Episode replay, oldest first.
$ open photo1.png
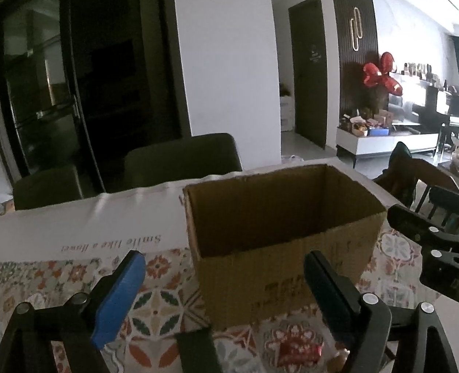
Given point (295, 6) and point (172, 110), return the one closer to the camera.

point (172, 110)

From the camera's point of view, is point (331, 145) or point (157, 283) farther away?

point (331, 145)

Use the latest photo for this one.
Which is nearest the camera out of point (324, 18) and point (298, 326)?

point (298, 326)

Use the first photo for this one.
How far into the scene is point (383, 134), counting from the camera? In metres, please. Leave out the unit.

2.0

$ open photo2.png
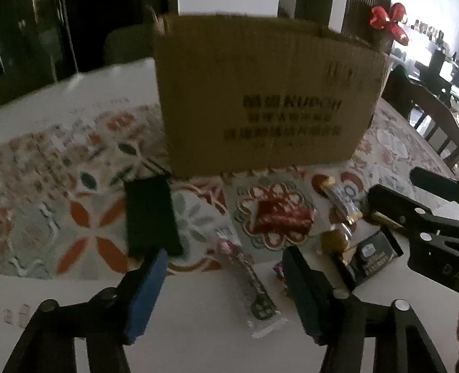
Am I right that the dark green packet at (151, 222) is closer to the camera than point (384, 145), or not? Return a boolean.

true

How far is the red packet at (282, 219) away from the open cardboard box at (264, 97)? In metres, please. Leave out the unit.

0.1

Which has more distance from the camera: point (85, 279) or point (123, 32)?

point (123, 32)

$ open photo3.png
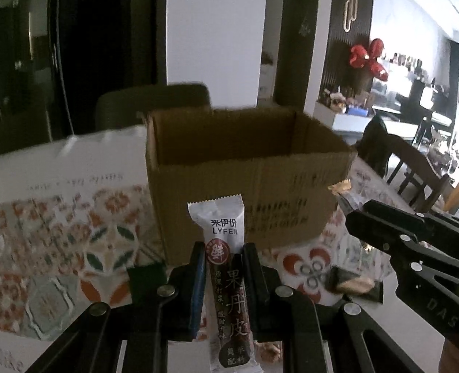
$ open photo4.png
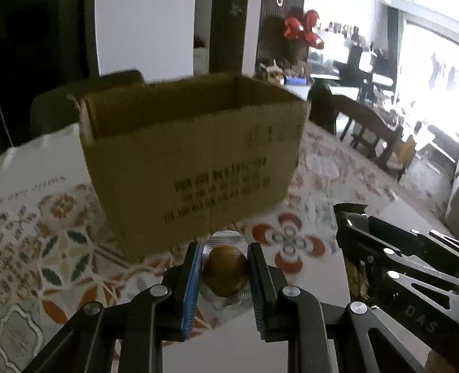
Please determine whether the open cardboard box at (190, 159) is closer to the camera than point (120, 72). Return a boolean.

true

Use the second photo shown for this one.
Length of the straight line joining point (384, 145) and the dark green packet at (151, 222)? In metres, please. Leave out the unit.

0.4

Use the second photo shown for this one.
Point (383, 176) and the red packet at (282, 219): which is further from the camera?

point (383, 176)

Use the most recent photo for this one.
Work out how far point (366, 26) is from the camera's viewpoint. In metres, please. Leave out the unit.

2.6

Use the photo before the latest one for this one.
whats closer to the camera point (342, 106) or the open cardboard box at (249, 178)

open cardboard box at (249, 178)

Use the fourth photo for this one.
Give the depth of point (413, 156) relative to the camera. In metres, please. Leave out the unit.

1.4

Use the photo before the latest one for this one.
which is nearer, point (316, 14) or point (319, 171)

point (319, 171)

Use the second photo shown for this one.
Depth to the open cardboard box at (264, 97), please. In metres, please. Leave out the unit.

0.2

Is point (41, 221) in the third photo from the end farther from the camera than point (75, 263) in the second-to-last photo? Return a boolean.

false

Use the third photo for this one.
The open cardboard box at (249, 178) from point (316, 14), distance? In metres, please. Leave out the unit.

2.9

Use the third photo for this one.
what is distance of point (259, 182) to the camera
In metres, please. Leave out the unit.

0.2

